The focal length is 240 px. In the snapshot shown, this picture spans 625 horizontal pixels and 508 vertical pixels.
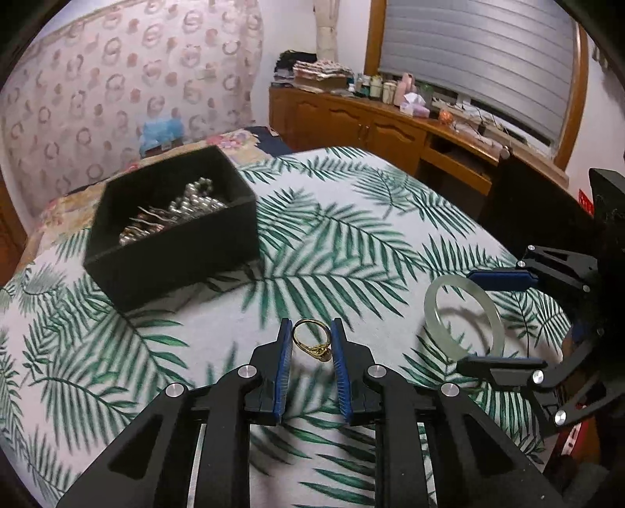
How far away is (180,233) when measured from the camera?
131mm

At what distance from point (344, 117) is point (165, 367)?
1.545 meters

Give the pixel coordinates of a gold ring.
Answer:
(311,338)

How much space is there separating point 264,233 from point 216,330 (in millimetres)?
99

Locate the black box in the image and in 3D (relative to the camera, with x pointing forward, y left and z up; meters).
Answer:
[172,231], at (0.126, 0.084, 0.021)

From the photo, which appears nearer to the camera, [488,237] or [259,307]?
[259,307]

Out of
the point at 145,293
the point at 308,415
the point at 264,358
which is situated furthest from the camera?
the point at 145,293

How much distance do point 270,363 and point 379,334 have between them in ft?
0.290

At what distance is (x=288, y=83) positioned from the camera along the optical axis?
61.17 inches

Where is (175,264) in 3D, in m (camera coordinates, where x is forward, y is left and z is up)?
(0.143, 0.092, 0.001)

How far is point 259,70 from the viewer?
1.507 metres

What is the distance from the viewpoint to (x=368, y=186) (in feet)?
0.924

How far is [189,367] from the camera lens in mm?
124

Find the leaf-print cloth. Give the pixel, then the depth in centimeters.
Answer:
(332, 250), 20.1 centimeters

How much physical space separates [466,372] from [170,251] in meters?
0.191

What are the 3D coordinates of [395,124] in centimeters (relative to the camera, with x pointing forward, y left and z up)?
(104.5, -43.1, 74.2)

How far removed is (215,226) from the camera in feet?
0.470

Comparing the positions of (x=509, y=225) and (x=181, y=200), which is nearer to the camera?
(x=181, y=200)

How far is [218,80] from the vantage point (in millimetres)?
1373

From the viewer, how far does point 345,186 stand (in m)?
0.276
